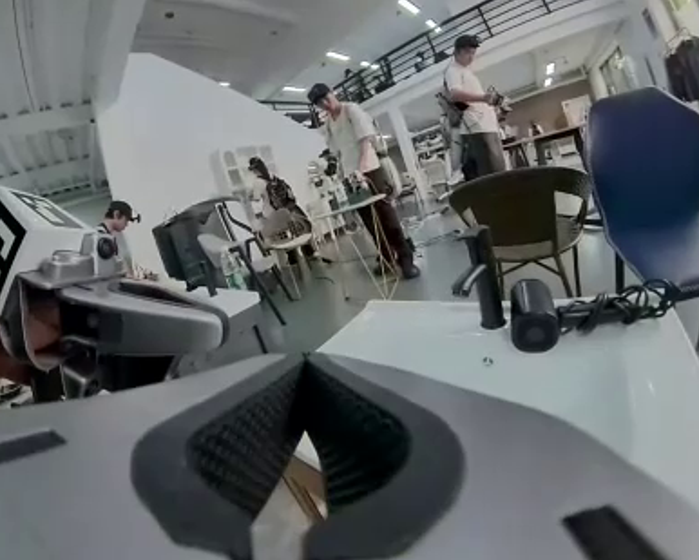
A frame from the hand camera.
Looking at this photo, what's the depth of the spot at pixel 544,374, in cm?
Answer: 35.2 cm from the camera.
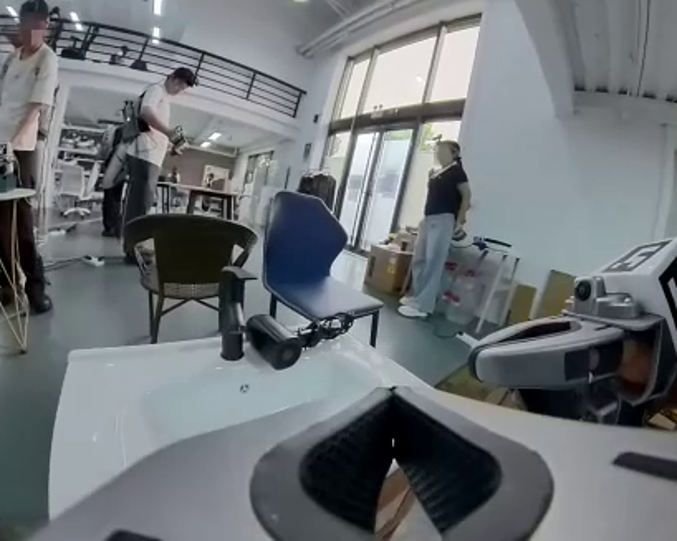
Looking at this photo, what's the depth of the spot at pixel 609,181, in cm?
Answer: 137.5 cm from the camera.
